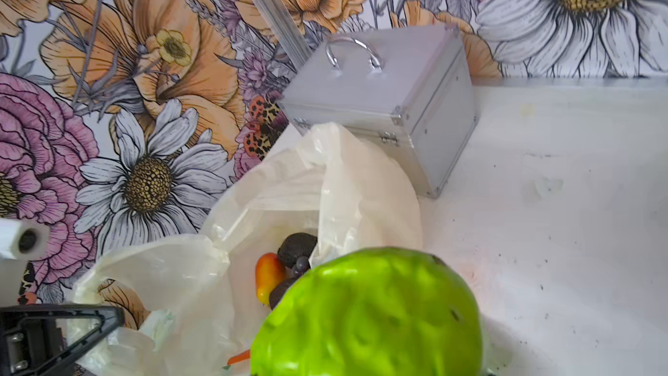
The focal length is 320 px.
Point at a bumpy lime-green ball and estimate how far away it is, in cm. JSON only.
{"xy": [369, 353], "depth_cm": 7.5}
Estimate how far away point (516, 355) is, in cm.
34.4
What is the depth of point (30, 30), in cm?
48.4
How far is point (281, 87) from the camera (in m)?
0.829
